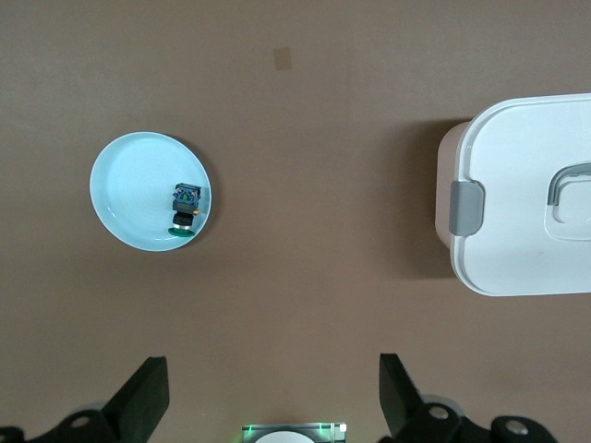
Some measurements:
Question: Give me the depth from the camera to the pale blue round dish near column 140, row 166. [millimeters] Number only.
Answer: 548

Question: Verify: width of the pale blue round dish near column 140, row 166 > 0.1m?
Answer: Yes.

